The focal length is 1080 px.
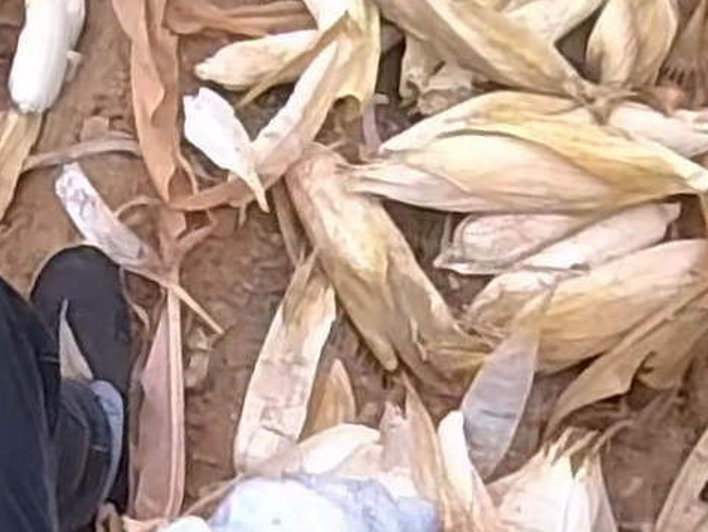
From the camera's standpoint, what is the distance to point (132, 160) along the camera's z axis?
3.232 ft

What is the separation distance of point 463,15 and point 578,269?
0.25m

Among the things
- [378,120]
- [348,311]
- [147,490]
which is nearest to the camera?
[147,490]

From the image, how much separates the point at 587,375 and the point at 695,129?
0.27 meters

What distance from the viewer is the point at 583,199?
3.137 feet

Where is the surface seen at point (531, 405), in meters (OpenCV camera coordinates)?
(0.146, 0.117, 0.938)

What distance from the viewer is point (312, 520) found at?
1.573ft

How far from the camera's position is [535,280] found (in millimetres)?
959

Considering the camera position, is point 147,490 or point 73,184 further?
point 73,184

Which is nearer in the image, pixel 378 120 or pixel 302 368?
pixel 302 368

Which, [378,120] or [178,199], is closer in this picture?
[178,199]

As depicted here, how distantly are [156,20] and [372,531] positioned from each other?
62.8cm

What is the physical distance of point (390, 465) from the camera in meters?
0.89

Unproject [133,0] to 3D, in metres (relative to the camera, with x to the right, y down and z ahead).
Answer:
(-0.207, -0.249, 0.990)

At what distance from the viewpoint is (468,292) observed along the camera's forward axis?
0.98 meters

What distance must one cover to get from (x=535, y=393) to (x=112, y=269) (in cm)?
37.5

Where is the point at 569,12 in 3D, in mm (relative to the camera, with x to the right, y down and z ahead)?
(206, -245, 1075)

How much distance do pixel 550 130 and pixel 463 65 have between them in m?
0.12

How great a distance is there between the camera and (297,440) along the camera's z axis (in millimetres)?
896

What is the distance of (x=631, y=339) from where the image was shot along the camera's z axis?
0.95 metres

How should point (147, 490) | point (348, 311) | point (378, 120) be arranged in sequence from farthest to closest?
point (378, 120) > point (348, 311) > point (147, 490)

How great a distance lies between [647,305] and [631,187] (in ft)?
0.34

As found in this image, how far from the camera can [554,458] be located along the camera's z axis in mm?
816
